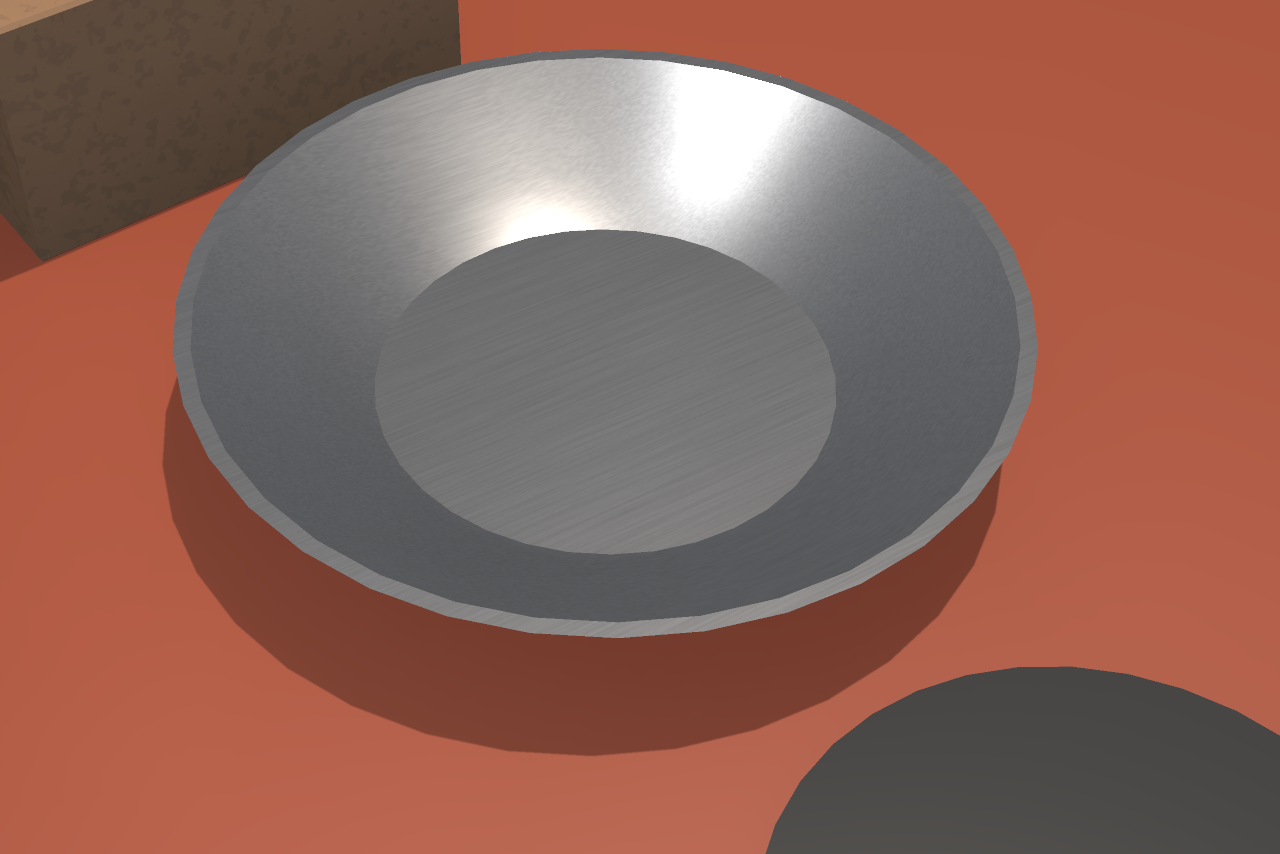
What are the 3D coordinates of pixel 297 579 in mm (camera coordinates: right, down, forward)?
(-58, 26, 333)

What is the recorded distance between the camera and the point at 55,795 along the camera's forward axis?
0.302m

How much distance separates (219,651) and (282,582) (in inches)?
0.67

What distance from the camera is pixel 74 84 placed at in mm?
366

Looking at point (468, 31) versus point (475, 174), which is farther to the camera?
point (468, 31)

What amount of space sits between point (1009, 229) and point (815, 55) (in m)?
0.069

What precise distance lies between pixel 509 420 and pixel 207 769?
8.5 cm

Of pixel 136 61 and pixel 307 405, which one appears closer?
pixel 307 405

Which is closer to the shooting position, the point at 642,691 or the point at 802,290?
the point at 642,691

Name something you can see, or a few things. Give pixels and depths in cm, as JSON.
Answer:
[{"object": "plate", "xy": [605, 343], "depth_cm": 36.9}]

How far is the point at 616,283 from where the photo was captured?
38.1 centimetres

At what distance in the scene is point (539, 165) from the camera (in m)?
0.394

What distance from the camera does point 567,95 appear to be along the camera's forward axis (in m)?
0.397

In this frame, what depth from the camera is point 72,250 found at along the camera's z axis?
390mm

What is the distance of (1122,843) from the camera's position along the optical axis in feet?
0.971

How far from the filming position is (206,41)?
1.246 feet

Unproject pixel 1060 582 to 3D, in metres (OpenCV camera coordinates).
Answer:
(0.072, 0.026, 0.336)

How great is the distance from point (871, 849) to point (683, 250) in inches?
5.42
